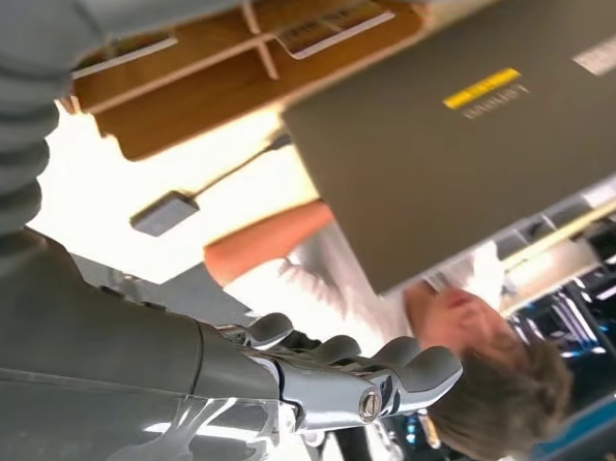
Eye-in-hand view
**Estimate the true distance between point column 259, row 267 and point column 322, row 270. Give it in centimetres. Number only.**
9.8

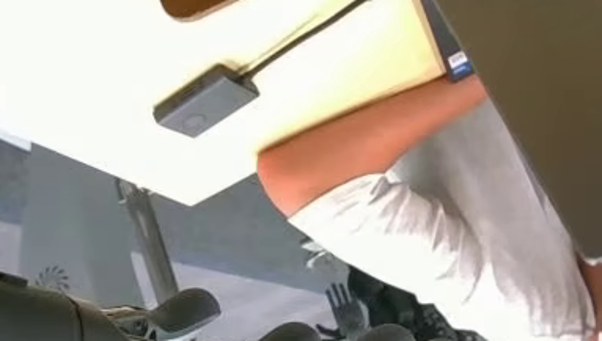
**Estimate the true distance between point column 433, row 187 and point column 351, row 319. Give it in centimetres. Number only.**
147.9

